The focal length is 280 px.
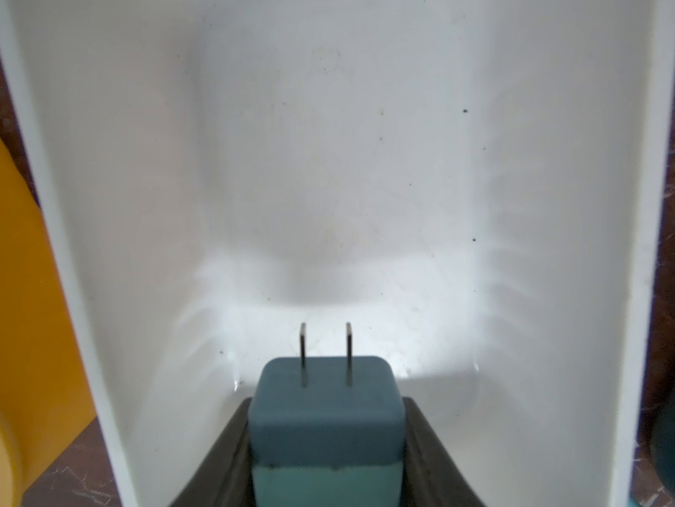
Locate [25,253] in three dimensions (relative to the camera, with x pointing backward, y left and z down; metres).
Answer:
(-0.122, 0.139, 0.000)

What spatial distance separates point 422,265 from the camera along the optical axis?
14.2 centimetres

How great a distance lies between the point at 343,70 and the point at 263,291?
0.105 m

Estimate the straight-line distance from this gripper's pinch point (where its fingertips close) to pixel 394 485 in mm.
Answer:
28

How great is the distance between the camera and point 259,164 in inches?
5.27

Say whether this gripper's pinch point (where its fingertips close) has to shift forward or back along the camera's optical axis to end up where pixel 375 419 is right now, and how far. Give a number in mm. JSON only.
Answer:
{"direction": "back", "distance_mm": 25}

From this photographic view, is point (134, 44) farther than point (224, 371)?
No

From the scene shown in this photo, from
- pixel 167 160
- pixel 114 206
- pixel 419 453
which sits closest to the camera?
pixel 419 453

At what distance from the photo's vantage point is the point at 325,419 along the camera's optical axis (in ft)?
0.231

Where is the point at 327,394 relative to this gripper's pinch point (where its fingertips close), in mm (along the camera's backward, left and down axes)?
(19, 0, -15)

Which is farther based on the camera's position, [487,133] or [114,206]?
[487,133]

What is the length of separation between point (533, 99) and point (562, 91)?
1.3 cm

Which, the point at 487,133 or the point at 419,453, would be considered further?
the point at 487,133

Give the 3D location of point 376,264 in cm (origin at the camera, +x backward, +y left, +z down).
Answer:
(-14.2, -1.9, 0.5)

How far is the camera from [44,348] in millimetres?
115

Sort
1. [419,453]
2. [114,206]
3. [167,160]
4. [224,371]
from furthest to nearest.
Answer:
[224,371]
[167,160]
[114,206]
[419,453]

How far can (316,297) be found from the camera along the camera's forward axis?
0.479 ft

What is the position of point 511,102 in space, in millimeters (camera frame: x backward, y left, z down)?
(-115, -69, -56)

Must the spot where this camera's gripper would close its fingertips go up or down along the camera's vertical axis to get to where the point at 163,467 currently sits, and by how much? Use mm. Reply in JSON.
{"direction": "down", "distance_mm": 24}

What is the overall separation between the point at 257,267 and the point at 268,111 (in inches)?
2.76

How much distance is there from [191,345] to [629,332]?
0.151 metres

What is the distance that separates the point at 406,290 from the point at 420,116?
77 millimetres

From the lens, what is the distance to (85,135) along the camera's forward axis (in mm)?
84

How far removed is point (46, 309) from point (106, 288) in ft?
0.220

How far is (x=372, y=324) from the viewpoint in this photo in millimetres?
148

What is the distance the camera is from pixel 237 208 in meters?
0.138

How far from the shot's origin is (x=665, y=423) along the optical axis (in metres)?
0.147
